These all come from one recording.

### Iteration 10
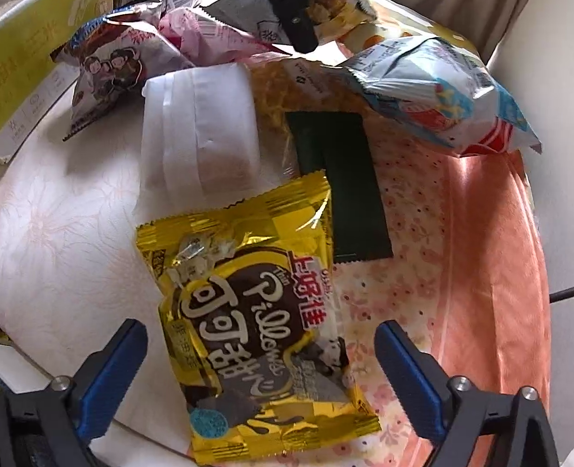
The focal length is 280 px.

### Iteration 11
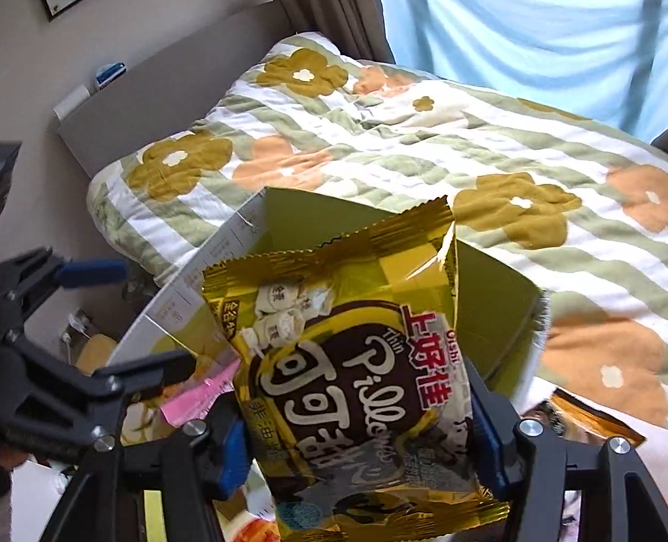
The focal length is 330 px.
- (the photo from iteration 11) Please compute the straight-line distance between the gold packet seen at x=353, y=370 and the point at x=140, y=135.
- 1175 mm.
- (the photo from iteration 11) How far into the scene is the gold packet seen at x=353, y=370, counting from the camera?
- 80 mm.
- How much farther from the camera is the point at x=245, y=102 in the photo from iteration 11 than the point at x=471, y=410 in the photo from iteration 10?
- 864 mm.
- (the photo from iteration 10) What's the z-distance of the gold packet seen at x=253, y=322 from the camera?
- 91 mm.
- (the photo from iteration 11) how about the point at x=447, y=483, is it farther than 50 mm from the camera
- Yes.
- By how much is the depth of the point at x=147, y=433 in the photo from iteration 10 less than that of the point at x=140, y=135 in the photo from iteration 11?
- 804 mm.
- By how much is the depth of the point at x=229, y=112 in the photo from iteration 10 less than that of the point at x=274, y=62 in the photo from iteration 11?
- 857 mm.
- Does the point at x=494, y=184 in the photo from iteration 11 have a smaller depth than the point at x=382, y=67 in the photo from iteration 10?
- No.
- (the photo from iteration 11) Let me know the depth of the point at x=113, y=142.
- 845 mm.
